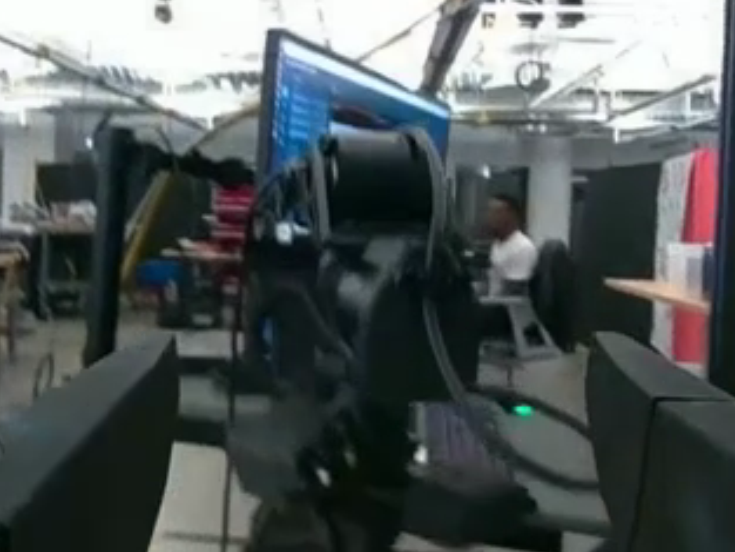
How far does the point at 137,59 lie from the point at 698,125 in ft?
13.007

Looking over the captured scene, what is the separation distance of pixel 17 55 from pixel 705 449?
5923mm

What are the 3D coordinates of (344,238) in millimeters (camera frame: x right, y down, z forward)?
(-14, -21, 412)

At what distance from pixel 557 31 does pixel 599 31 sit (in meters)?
0.281

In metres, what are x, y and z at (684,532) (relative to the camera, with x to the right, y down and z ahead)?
(0.033, 0.026, 0.083)

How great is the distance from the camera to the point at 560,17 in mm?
4945

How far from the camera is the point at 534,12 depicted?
4892mm

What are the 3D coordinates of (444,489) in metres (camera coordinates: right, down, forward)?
(0.037, 0.106, 0.388)

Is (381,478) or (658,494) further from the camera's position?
(381,478)

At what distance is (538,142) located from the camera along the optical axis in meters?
5.467

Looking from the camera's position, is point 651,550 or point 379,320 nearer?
point 651,550

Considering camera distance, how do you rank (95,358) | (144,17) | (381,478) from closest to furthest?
1. (381,478)
2. (95,358)
3. (144,17)

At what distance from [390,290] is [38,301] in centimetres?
573.5

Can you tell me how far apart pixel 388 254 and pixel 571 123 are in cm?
538.3

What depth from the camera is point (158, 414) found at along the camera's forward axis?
0.093 metres

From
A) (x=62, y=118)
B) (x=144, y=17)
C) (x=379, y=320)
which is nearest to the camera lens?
(x=379, y=320)

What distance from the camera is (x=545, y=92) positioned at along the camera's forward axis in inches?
212.34

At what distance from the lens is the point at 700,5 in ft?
15.703

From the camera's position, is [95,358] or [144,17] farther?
[144,17]

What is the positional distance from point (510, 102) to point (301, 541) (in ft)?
16.773

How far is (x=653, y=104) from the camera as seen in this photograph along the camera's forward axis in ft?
17.938

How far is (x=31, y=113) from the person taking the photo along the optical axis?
5321 mm

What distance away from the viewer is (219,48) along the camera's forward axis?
16.891 feet
